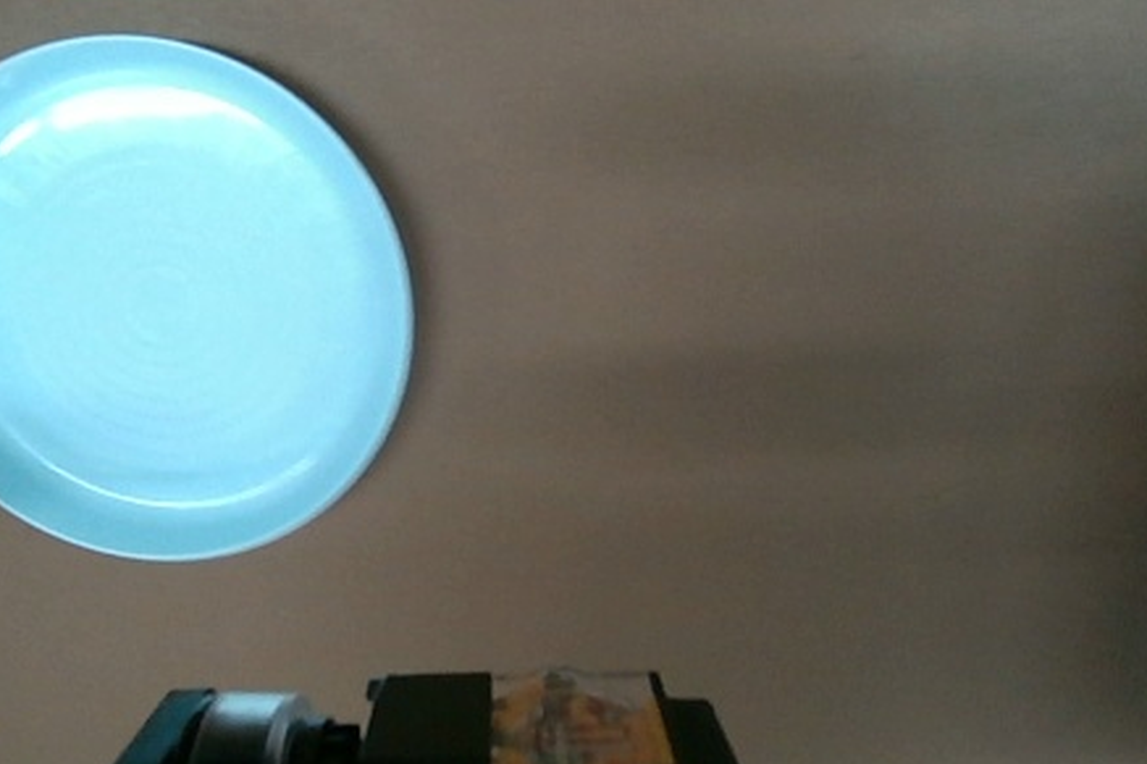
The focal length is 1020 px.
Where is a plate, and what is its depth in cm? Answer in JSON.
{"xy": [145, 295], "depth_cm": 36.0}
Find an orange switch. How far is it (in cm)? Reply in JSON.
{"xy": [560, 757], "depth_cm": 12.9}
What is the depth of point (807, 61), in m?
0.34
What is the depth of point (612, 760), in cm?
12.8
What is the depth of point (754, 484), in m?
0.39
